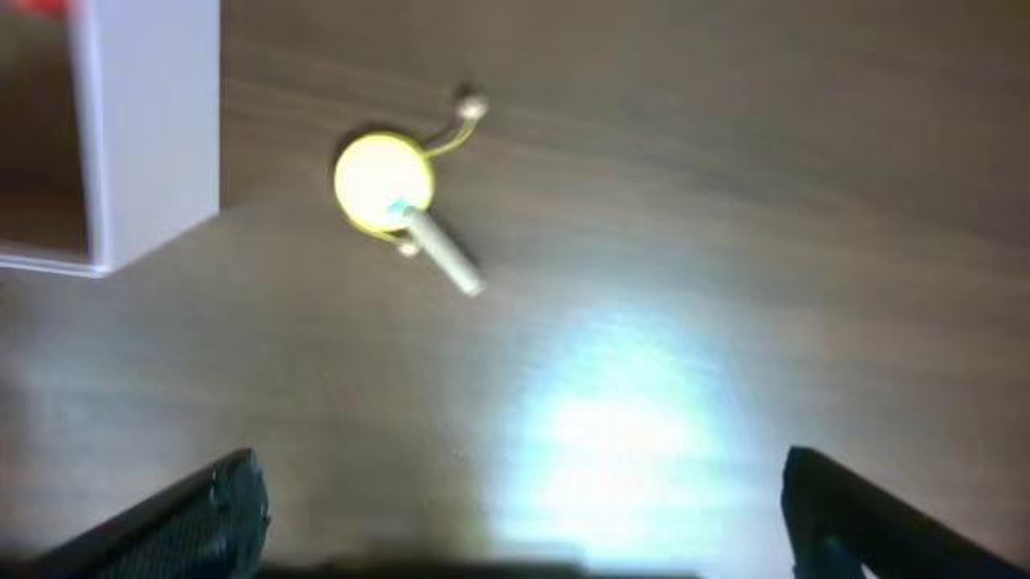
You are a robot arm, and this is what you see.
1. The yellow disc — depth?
0.282 m
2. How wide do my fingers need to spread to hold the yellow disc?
0.054 m
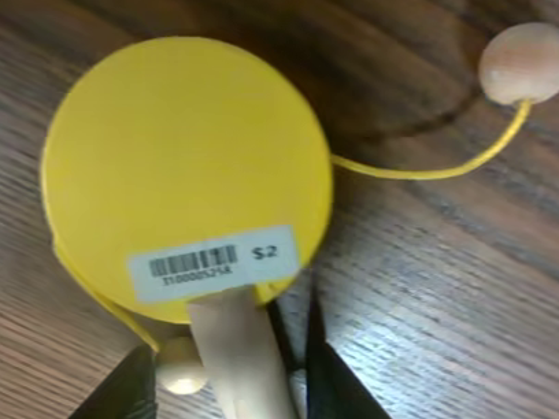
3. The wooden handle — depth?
0.079 m
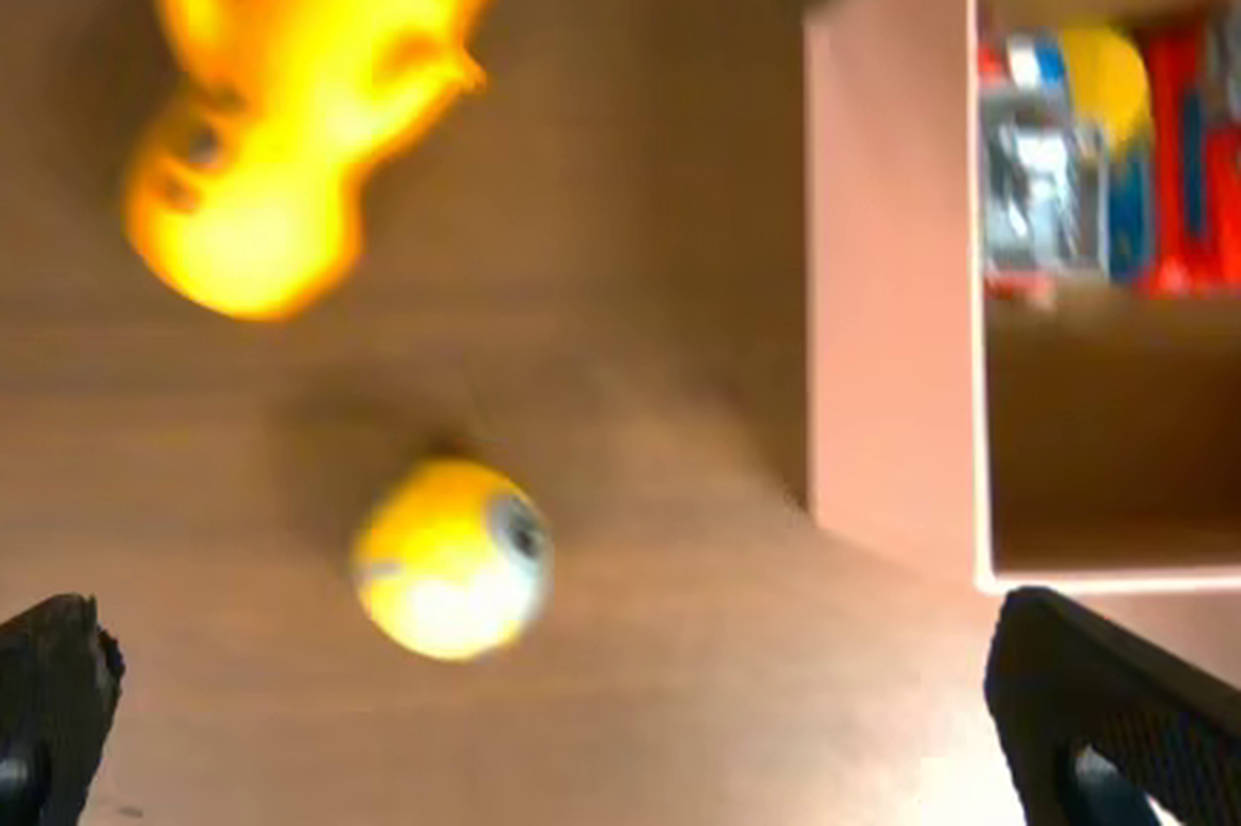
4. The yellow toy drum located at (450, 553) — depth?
0.262 m
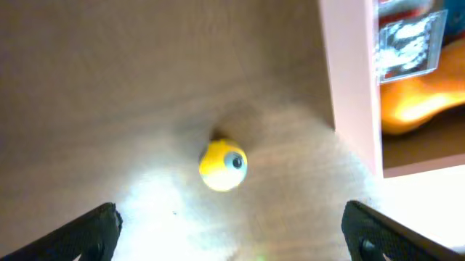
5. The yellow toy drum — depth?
0.261 m
